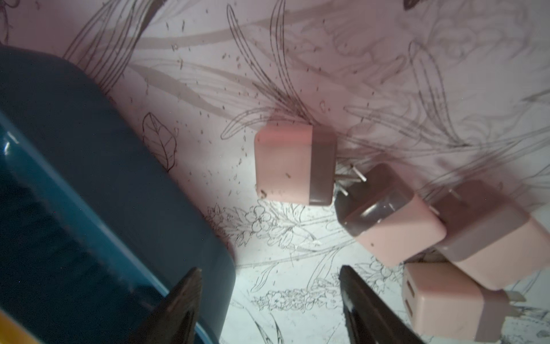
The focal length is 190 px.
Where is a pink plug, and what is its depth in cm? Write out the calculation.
Position in the image: (286, 163)
Edges: (254, 160), (335, 166)
Size in pixels = √((335 − 254)² + (166 − 160)²) = 81 px
Real size ≈ 4.4 cm
Depth = focal length × real size ÷ size in pixels = 190 × 4.4 ÷ 81 = 10.3 cm
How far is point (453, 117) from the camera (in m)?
0.107
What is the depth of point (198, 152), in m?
0.144
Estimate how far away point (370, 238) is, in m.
0.113
